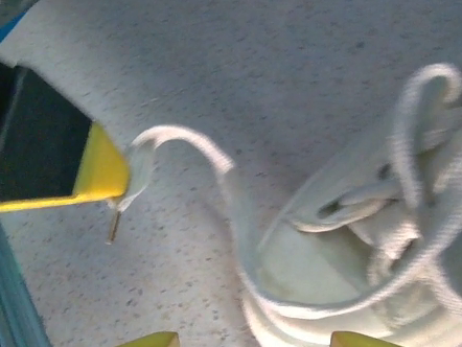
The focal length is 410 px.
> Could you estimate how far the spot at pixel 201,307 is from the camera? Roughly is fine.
24 centimetres
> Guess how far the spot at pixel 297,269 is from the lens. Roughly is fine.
17 centimetres
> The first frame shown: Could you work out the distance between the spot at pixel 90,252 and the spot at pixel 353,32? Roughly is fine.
24 centimetres
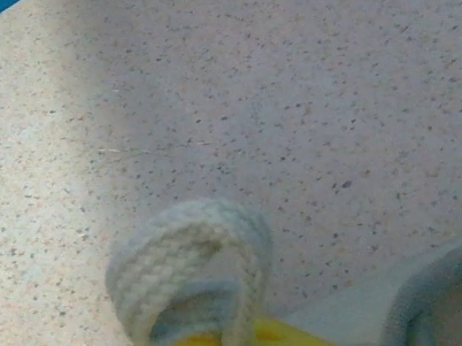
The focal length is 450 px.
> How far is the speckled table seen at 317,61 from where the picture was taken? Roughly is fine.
29 centimetres
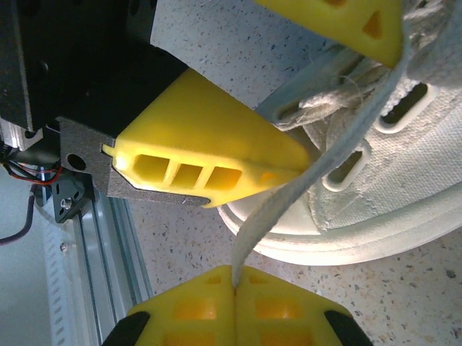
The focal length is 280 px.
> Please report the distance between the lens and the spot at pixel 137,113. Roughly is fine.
9 centimetres
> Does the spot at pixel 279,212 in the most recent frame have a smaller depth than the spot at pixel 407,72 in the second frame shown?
yep
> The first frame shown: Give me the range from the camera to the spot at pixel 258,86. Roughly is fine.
29 centimetres
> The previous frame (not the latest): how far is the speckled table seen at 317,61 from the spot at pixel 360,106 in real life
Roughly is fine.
5 centimetres
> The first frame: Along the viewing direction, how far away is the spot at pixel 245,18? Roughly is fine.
33 centimetres
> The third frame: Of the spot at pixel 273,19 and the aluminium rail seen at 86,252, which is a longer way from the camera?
the aluminium rail seen at 86,252
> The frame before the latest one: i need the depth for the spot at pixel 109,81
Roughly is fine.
36 centimetres
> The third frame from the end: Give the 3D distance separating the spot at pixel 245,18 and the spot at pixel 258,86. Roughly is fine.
7 centimetres
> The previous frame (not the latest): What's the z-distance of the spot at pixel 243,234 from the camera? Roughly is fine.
6 centimetres
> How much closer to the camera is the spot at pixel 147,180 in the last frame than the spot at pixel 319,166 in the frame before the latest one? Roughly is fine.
16 centimetres
